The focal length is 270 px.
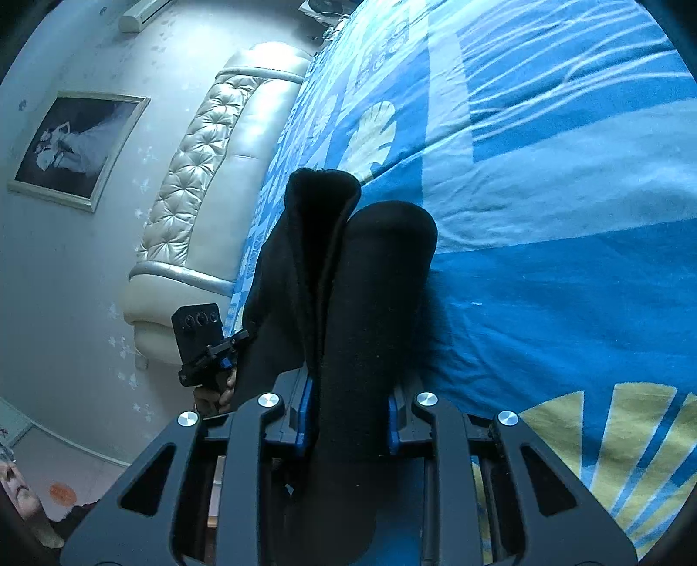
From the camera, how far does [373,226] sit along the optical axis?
9.2 cm

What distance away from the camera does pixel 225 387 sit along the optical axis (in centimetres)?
33.4

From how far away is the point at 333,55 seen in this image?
29.74 inches

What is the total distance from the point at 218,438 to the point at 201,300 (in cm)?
119.4

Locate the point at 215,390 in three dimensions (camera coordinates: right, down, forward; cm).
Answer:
(-19.6, 15.3, 33.2)

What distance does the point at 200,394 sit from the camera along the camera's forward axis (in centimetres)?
32.8

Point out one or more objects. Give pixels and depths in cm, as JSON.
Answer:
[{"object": "tufted white headboard", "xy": [196, 196], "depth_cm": 111.5}]

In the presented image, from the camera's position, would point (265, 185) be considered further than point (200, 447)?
Yes

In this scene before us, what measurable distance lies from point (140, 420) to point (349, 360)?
1976 mm

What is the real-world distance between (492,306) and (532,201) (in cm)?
4.8

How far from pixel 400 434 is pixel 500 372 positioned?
4.9 cm

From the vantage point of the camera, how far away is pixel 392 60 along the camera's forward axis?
250 millimetres

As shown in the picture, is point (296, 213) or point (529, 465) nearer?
point (529, 465)

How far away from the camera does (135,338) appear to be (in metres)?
1.03

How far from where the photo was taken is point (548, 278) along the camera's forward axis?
7.9 cm

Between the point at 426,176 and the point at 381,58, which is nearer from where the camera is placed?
the point at 426,176

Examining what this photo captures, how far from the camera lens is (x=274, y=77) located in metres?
1.20

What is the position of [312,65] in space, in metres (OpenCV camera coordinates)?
(-0.231, -1.307, 1.187)
